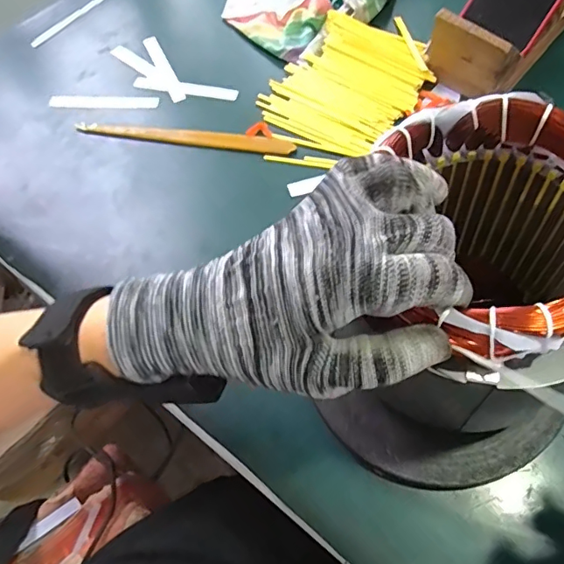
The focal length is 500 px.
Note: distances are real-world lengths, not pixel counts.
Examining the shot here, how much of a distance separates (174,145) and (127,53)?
149mm

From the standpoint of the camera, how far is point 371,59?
20.54 inches

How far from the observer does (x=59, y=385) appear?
0.242 meters

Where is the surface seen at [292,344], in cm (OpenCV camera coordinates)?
(0.5, 2.6, 20.1)

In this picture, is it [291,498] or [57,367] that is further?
[291,498]

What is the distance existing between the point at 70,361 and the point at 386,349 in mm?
142

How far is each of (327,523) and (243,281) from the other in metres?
0.205

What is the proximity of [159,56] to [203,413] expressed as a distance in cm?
39.6

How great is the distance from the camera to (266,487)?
343mm

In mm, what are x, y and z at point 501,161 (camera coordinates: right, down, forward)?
(124, -68, 268)

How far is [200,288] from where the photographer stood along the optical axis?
220 millimetres

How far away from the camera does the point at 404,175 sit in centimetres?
20.2

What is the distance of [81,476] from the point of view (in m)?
0.575

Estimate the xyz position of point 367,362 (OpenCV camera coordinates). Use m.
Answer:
(0.036, 0.033, 0.198)

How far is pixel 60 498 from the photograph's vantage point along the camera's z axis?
56.2 cm

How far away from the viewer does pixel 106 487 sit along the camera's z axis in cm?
57.2

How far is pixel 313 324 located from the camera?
198mm

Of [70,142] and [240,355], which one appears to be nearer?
[240,355]

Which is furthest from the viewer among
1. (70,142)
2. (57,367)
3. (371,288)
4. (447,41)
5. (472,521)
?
(70,142)

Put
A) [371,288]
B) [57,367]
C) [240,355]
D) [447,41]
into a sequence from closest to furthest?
1. [371,288]
2. [240,355]
3. [57,367]
4. [447,41]

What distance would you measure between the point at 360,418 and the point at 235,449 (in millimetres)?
92

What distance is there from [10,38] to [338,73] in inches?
14.32

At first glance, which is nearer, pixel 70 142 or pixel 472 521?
pixel 472 521
